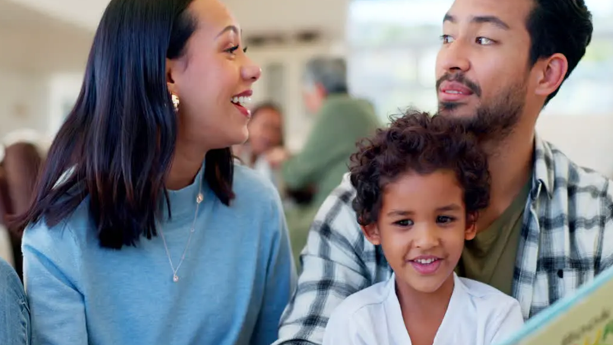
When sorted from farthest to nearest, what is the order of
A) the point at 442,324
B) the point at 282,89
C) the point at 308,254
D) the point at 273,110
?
1. the point at 282,89
2. the point at 273,110
3. the point at 308,254
4. the point at 442,324

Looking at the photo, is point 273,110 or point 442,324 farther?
point 273,110

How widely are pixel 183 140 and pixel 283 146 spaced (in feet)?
9.32

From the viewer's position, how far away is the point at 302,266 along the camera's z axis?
1.46m

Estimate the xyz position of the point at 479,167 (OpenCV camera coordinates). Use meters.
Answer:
(0.28, -0.01, 1.29)

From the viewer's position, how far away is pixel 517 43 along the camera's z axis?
1.45m

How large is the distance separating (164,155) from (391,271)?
459 millimetres

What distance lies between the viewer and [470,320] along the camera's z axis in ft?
4.01

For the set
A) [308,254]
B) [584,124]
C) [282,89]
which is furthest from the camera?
[282,89]

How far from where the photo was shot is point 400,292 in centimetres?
129

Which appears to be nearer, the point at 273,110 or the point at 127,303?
the point at 127,303

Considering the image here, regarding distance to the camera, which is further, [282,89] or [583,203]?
[282,89]

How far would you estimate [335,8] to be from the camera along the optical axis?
8.79 m

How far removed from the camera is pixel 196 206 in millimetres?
1493

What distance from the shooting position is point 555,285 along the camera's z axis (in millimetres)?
1352

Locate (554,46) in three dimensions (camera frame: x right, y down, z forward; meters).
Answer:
(0.47, -0.24, 1.49)

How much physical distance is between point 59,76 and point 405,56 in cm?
439

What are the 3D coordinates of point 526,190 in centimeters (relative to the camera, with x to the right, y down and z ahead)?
(41, 3, 145)

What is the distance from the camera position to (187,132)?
1445mm

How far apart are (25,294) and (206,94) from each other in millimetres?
466

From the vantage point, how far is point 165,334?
1.40 m

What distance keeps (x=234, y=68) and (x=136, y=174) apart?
10.4 inches

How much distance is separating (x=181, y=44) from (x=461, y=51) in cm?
51
